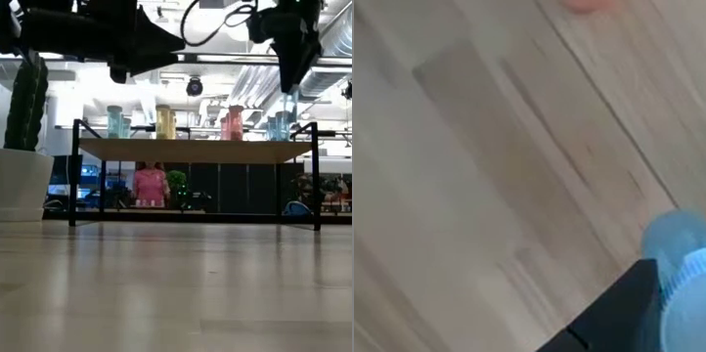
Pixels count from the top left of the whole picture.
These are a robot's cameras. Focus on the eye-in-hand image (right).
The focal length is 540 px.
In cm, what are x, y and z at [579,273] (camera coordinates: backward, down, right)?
(-33.3, 6.0, 3.1)

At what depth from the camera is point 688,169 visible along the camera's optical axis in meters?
0.178

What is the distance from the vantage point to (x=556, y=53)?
1.061ft

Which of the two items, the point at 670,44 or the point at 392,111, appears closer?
the point at 670,44

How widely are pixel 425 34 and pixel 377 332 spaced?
0.175 meters

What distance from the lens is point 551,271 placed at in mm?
334

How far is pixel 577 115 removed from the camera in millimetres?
325

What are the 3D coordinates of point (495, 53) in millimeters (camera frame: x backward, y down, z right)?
(-326, -71, -18)

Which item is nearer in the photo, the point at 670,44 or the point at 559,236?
the point at 670,44

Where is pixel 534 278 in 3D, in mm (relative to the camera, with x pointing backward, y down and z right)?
(-335, 62, 4)

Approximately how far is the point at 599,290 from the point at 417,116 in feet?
0.483

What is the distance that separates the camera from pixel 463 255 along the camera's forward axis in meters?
0.337

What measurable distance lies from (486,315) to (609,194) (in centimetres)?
10.3

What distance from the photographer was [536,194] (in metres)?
0.331

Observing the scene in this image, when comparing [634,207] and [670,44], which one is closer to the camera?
[670,44]

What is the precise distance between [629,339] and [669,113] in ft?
0.395

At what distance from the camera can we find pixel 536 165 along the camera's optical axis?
33.0 centimetres

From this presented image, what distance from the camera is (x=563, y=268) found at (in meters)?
0.333

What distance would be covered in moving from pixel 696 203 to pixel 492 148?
173 millimetres

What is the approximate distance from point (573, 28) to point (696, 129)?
0.053 metres

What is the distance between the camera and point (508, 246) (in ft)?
1.098
